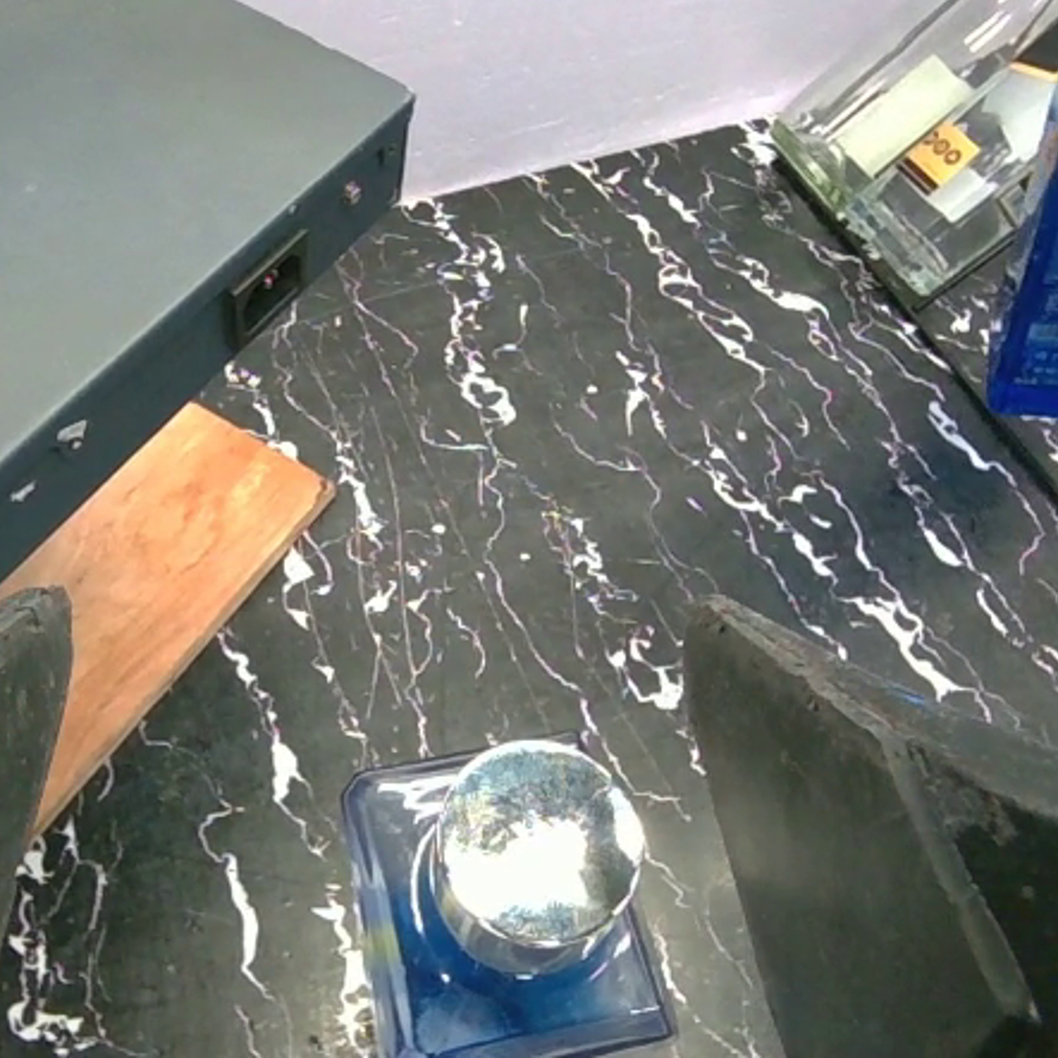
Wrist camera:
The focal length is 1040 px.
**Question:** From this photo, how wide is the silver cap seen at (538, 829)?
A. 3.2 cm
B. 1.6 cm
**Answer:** A. 3.2 cm

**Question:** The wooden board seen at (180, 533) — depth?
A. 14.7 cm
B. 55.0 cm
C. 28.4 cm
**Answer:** B. 55.0 cm

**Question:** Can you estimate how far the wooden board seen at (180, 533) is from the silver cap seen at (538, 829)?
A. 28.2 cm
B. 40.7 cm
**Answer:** B. 40.7 cm

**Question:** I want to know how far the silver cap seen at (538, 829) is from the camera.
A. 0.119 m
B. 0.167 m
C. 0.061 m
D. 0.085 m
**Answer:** B. 0.167 m

